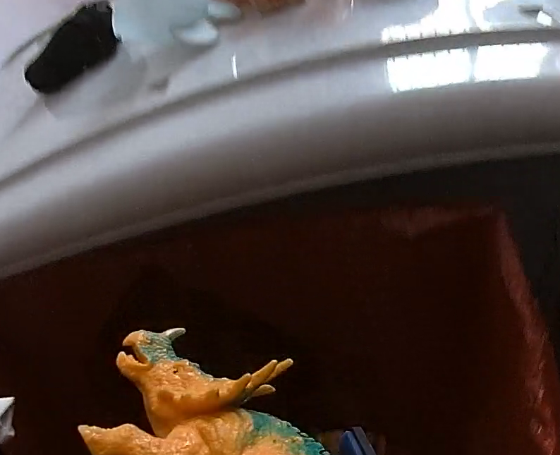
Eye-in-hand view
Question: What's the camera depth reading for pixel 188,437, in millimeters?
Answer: Depth: 87 mm.

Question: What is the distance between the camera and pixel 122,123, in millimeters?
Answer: It's about 225 mm away.

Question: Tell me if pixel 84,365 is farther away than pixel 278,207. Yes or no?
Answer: yes

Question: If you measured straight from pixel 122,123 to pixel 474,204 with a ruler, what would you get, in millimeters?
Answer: Approximately 182 mm.

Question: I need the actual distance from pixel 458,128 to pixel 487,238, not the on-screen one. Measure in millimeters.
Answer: Roughly 52 mm in a straight line.

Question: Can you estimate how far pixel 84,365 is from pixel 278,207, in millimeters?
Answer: Roughly 232 mm.

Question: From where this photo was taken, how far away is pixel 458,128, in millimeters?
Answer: It's 156 mm away.

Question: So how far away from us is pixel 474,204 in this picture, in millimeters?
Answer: Depth: 181 mm.

